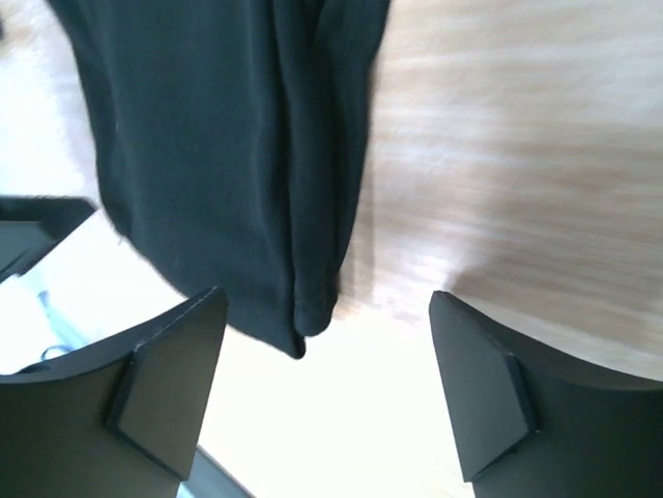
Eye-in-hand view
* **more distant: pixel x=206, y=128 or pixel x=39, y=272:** pixel x=39, y=272
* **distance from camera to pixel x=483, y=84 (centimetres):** 12.3
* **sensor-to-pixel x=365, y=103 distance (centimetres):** 15.0
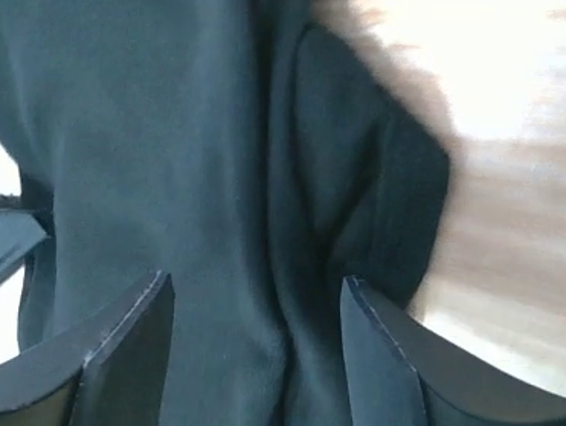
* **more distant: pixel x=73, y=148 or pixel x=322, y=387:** pixel x=73, y=148
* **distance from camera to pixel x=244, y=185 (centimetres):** 15.2
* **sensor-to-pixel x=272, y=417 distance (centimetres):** 17.4
